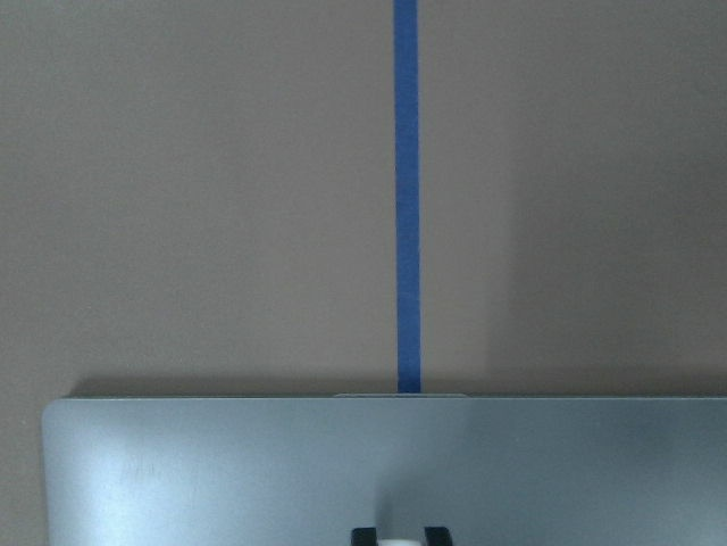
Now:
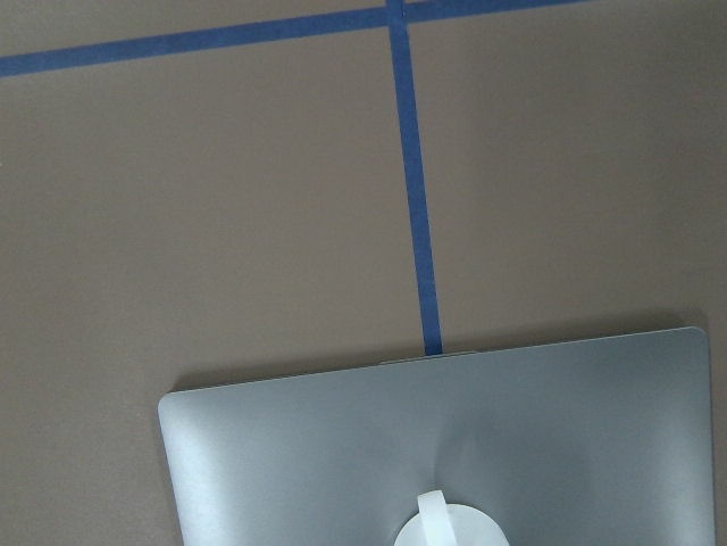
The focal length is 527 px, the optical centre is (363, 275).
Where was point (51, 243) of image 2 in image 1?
out of view
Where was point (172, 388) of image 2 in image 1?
[64, 393]
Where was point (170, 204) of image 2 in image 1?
[98, 157]
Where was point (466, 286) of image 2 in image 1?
[459, 307]
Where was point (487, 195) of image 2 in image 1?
[499, 192]
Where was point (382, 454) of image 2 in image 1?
[324, 514]
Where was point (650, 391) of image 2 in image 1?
[688, 477]
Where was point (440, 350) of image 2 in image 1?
[417, 385]
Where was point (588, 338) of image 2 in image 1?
[612, 395]
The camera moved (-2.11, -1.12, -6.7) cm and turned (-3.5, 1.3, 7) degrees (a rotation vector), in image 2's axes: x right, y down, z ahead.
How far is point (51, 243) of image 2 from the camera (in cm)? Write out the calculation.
Same point in image 1: out of view, so can't triangulate
Depth ≈ 29.4 cm
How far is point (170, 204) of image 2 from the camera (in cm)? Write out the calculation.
Same point in image 1: (98, 157)
Lens distortion: small
Without the rotation = (98, 157) rotated by (3.5, -1.3, -7) degrees = (64, 156)
Parallax in x = 64 − 170 = -106 px
Pixels from centre = 64 − 363 = -299 px
Depth = (focal length × move right − pixels from centre × move ahead) / parallax = (527 × (-2.11) − (-299) × (-6.7)) / (-106) = (-1111.97 − 2003.3) / (-106) = -3115.27 / (-106) = 29.4 cm
